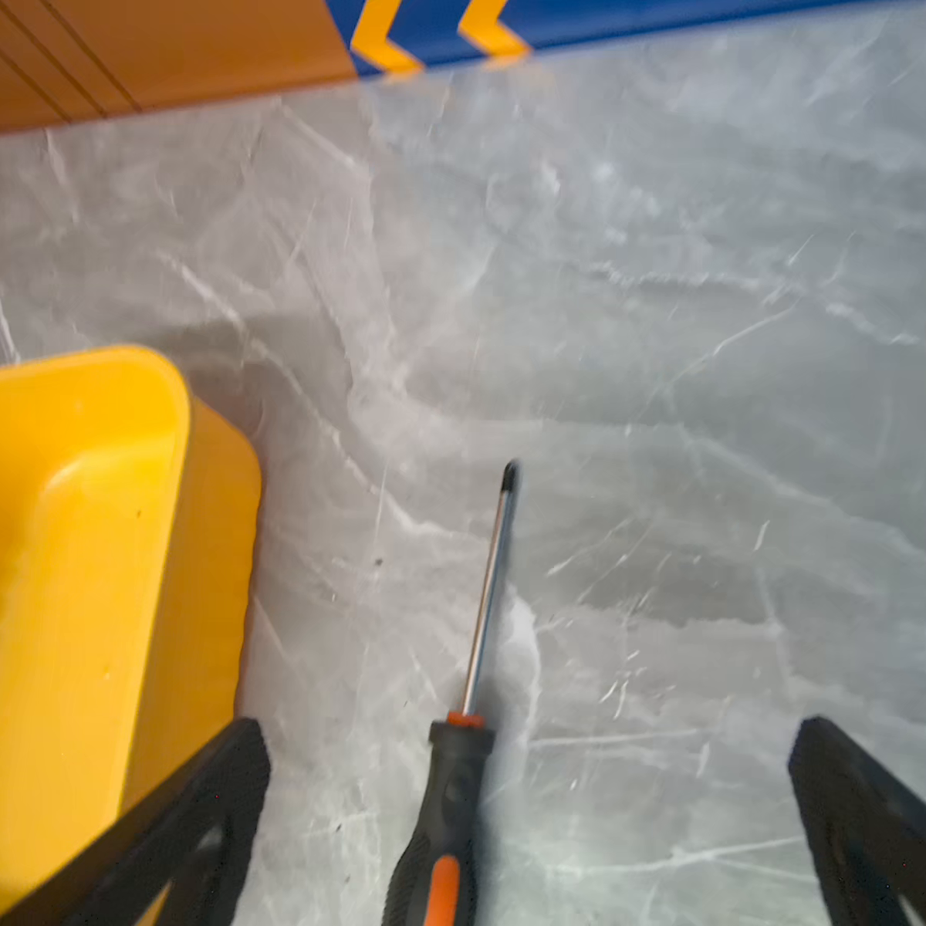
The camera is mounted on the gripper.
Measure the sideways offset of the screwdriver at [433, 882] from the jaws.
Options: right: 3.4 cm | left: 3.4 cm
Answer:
left: 3.4 cm
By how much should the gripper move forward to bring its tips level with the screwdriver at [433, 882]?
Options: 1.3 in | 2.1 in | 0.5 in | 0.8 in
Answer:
1.3 in
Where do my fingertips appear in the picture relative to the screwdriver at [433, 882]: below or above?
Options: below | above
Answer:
above
